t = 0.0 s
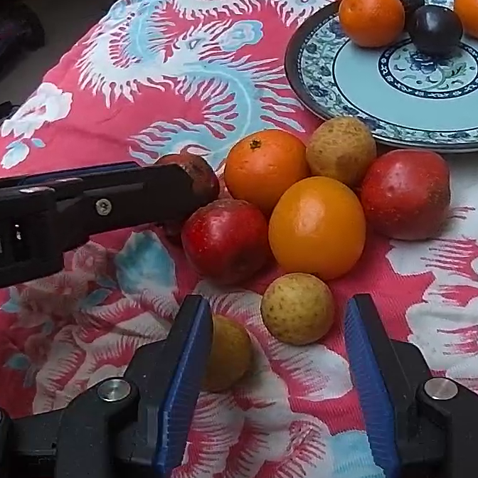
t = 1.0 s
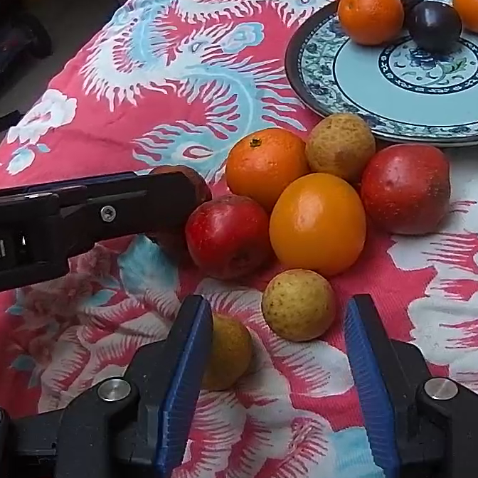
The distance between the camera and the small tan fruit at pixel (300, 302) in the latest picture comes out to 13 cm.
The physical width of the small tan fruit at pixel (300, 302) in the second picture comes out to 2 cm.
